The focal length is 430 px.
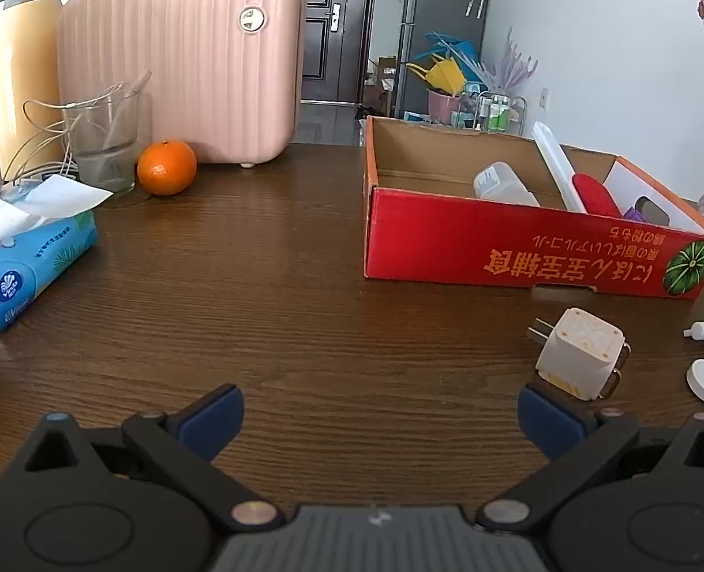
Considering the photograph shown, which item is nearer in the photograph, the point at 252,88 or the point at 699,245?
the point at 699,245

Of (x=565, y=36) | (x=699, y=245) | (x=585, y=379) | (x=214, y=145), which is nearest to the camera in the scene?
(x=585, y=379)

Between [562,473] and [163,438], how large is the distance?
0.261 feet

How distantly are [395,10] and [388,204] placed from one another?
15.128 feet

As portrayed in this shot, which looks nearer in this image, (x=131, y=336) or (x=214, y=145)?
(x=131, y=336)

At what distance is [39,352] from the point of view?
8.78 inches

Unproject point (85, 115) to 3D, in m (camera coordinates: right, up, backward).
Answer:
(-0.292, 0.181, -0.376)

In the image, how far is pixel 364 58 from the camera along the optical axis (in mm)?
4184

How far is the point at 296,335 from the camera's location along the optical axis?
26.0 centimetres

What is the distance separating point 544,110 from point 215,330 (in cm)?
188.1

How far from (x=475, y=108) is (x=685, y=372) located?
1945 millimetres

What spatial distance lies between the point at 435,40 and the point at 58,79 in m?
2.565

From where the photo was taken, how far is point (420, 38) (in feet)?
8.300

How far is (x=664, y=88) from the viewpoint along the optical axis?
2.878 feet

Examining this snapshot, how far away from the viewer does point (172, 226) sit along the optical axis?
0.366 metres

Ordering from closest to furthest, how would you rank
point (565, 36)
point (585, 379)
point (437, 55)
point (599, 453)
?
point (599, 453), point (585, 379), point (565, 36), point (437, 55)

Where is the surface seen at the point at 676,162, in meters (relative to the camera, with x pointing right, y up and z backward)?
(0.847, 0.327, -0.864)

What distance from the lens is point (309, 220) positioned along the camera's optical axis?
1.275ft

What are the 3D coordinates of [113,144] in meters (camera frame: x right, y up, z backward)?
(-0.261, 0.151, -0.400)

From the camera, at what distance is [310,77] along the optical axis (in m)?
4.321

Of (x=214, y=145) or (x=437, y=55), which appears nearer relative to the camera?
(x=214, y=145)

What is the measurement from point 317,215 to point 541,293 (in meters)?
0.210

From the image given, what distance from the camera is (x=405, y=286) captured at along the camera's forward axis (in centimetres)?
31.0
